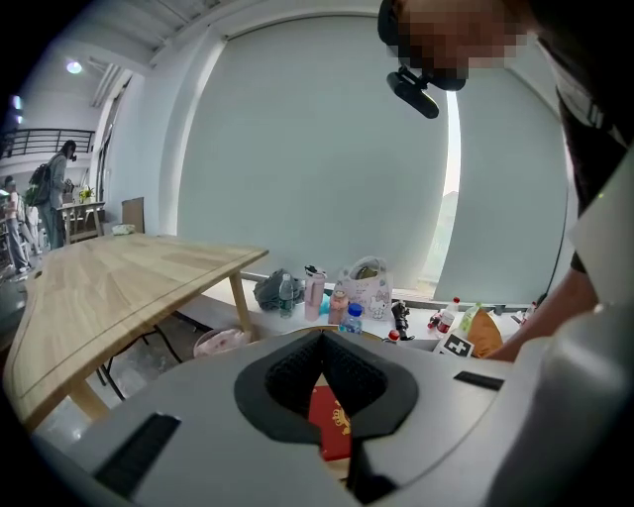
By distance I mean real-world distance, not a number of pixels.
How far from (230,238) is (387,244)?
938 millimetres

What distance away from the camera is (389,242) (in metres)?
0.76

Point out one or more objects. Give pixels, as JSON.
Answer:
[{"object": "book", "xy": [332, 436]}]

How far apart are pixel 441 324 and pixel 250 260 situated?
0.91 m

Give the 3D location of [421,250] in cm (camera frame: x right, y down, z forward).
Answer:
(57.1, -3.4, 75.1)

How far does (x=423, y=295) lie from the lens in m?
0.82

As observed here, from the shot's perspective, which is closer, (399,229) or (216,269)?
(216,269)

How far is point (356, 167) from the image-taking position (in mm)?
674

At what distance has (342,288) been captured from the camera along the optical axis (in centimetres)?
69.8

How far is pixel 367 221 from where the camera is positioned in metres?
0.74

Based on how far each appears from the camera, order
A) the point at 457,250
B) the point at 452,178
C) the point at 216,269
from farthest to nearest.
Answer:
the point at 457,250
the point at 452,178
the point at 216,269

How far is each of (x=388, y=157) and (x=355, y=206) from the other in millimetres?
307

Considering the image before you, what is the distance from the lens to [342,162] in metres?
0.68

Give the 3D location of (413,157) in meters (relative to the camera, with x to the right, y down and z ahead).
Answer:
(0.477, -0.501, 0.611)

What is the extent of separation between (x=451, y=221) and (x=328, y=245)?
69.2cm

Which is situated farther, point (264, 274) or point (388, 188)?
point (264, 274)

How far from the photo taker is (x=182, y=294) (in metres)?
0.23

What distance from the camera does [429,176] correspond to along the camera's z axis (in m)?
0.62
